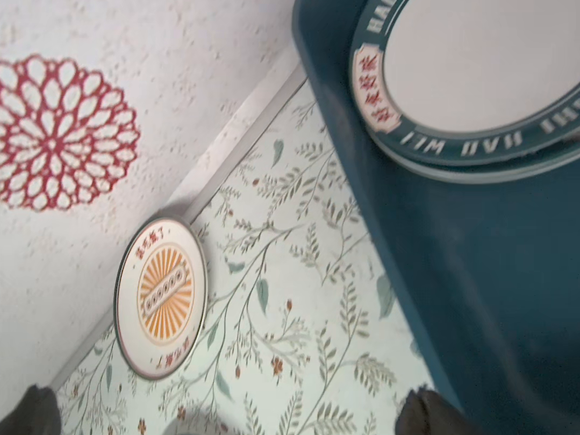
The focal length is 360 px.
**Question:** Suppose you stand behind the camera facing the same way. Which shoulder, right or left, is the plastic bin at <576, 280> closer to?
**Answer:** Right

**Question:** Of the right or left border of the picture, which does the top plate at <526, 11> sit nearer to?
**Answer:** Right

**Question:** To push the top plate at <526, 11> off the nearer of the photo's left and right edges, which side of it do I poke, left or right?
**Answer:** Left

